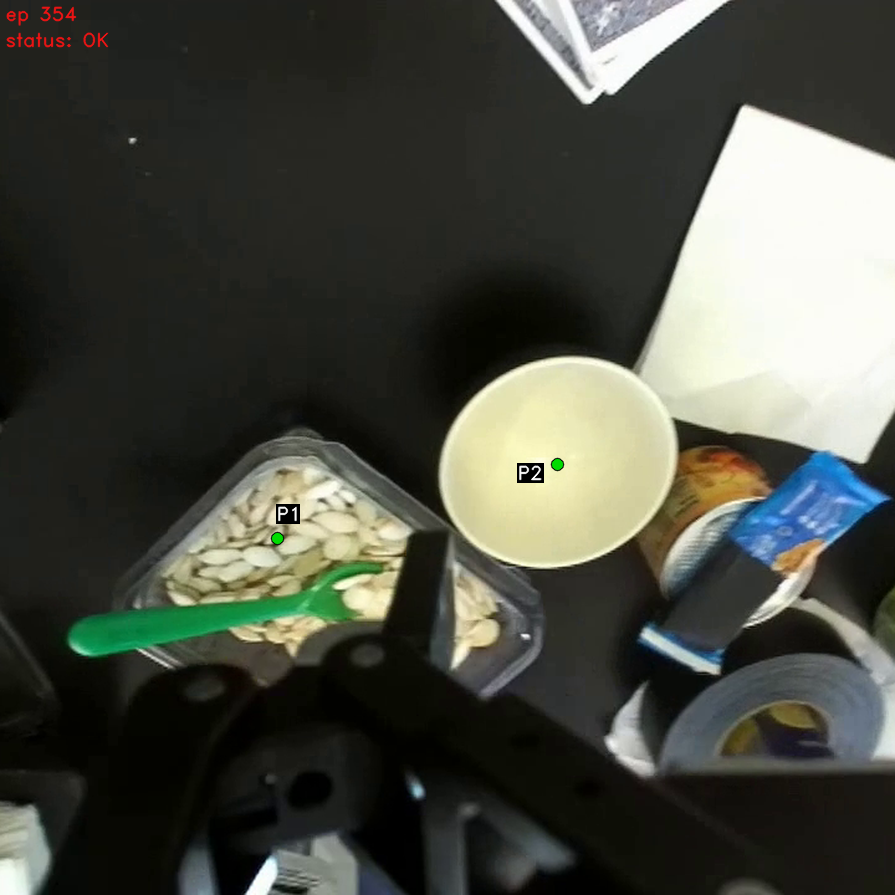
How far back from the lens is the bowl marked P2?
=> 0.459m
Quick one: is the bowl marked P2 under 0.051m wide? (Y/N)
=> N
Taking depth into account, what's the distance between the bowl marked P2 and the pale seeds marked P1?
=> 0.143m
